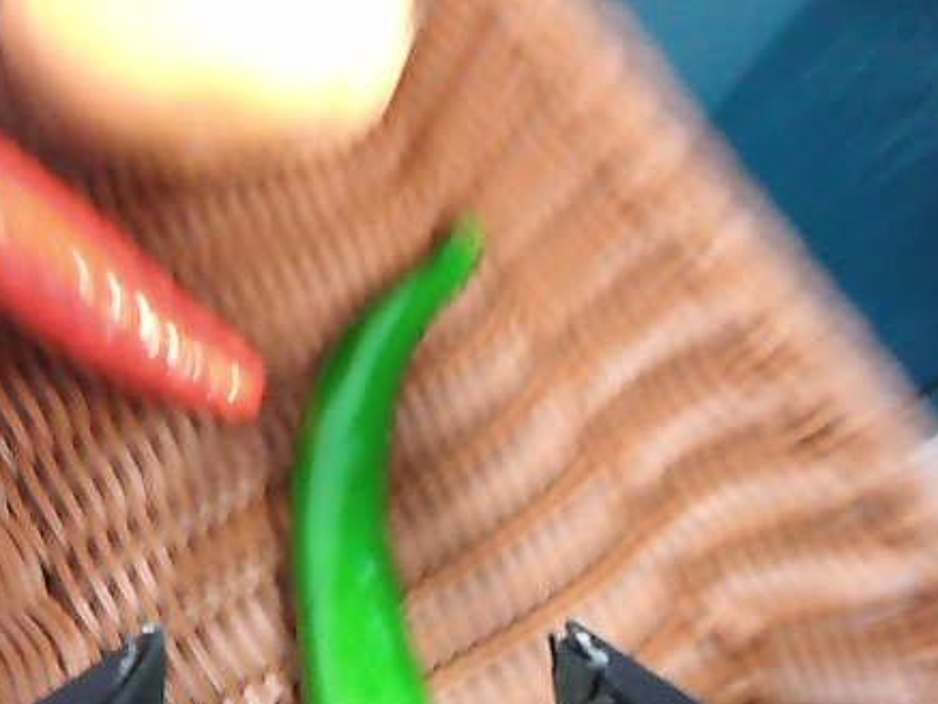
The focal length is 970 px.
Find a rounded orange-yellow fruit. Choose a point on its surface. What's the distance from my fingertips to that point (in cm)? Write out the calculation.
Where the fingertips would meet: pixel (363, 659), depth ≈ 13.3 cm
Rounded orange-yellow fruit: pixel (209, 35), depth ≈ 20.4 cm
Ahead = object depth - fingertip depth = 20.4 - 13.3 = 7.1 cm
Right of the fingertips ≈ -3.2 cm
Down from the fingertips ≈ -11.6 cm
Total distance = sqrt(ahead^2 + right^2 + down^2) = sqrt(7.1^2 + (-3.2)^2 + (-11.6)^2) = 14.0 cm
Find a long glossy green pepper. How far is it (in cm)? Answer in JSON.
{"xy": [370, 657], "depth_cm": 20.1}
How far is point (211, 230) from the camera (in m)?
0.25
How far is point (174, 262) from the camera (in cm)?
24.5
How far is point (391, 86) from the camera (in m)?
0.23
